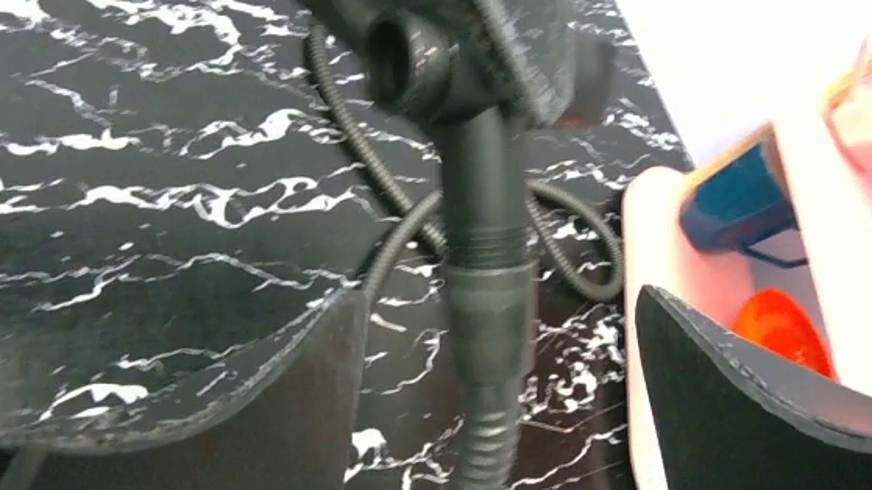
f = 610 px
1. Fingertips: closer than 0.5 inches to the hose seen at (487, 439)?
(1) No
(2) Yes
1
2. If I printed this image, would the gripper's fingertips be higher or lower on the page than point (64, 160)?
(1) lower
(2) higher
1
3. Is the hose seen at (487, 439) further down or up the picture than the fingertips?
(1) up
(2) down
2
